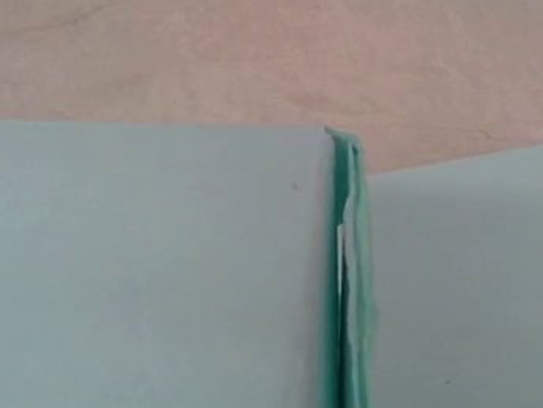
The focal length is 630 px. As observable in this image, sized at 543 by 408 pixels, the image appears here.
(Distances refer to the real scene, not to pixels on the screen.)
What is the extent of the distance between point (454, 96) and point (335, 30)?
0.087 m

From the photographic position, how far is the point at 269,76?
34.9 centimetres

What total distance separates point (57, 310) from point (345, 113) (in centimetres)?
25.9

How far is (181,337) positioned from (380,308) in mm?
136

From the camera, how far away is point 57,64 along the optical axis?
0.379m

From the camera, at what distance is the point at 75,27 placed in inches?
15.80

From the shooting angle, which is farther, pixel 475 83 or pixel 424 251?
pixel 475 83

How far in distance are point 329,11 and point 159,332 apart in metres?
0.337

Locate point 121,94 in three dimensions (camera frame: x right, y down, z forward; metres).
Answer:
(-0.082, -0.060, 0.355)

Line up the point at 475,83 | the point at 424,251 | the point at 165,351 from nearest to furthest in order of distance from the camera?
the point at 165,351 → the point at 424,251 → the point at 475,83

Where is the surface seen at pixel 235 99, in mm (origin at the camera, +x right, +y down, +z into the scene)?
(-19, -56, 341)

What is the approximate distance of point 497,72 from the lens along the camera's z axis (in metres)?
0.330

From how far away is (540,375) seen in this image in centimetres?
18.0

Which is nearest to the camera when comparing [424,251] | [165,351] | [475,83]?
[165,351]

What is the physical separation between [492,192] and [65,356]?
0.185 metres

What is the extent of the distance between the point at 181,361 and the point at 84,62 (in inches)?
13.20

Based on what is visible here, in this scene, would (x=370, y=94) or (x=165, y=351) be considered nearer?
(x=165, y=351)

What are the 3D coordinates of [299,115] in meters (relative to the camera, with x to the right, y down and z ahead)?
(0.015, -0.046, 0.327)

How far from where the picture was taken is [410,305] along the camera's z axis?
0.659ft

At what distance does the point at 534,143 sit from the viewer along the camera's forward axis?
29.5 cm

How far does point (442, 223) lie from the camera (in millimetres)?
219

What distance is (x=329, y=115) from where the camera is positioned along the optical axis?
0.324m

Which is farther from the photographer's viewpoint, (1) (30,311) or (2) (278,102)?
(2) (278,102)
